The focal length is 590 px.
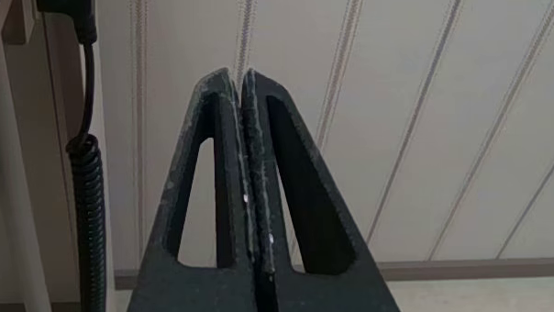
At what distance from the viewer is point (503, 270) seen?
45.38 inches

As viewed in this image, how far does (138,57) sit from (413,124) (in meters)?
0.395

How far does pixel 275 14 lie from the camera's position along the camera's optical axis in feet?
2.241

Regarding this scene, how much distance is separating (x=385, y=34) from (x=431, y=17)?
55 mm

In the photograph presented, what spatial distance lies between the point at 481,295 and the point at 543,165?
0.951 feet

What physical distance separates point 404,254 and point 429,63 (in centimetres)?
43.0

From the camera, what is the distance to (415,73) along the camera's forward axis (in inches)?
30.95

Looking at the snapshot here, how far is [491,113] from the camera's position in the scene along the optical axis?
0.864m

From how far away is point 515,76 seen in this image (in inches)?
32.31

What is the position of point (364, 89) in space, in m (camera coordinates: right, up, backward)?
(0.111, 0.088, -0.793)

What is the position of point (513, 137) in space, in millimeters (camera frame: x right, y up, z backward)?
(333, 30, -906)

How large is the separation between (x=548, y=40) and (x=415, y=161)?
0.240m

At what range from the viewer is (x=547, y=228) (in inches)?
42.95

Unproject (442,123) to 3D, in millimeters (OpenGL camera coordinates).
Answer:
(226, 48, -865)

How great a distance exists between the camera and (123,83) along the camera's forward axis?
717mm

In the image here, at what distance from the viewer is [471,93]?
828mm

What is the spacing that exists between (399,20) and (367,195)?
32.1 centimetres

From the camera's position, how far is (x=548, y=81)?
2.742 feet
